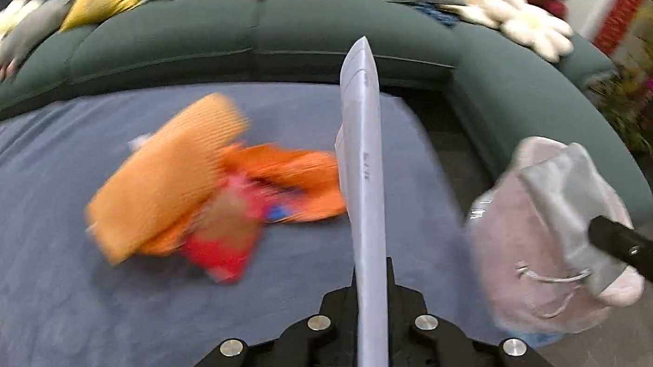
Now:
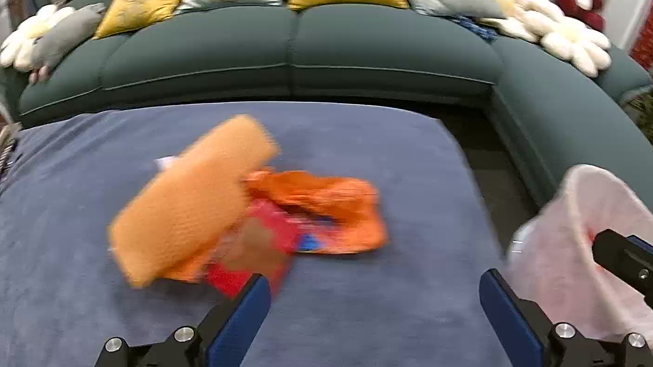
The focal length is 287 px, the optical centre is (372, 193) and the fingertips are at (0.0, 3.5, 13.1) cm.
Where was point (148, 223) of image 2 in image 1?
[126, 198]
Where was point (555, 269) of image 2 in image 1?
[513, 231]
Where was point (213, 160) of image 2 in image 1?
[185, 136]
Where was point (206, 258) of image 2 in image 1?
[180, 231]
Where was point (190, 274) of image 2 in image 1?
[165, 248]
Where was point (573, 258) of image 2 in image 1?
[530, 219]
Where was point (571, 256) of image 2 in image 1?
[529, 218]
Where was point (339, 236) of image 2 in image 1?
[308, 204]
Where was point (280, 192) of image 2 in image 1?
[249, 165]
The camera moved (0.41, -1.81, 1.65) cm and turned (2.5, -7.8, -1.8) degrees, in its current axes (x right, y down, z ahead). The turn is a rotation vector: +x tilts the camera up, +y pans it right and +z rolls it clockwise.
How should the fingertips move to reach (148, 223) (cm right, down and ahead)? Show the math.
Match in image 1: (126, 198)
Lens distortion: too large to triangulate
Depth ~ 18.3 cm
Right of the camera ~ -18.5 cm
Down from the camera ~ 2.5 cm
Offset = (right, down, depth) - fingertips = (-18.5, 2.5, 18.3) - (0.0, 3.5, 13.1) = (-18.5, -1.0, 5.2) cm
Between the fingers? no
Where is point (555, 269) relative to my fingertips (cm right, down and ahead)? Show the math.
Match in image 1: (513, 231)
Lens distortion: too large to triangulate
Depth ~ 23.2 cm
Right of the camera ~ 17.8 cm
Down from the camera ~ 7.5 cm
Offset = (right, down, depth) - fingertips = (17.8, 7.5, 23.2) - (0.0, 3.5, 13.1) = (17.8, 4.0, 10.1) cm
Between the fingers? no
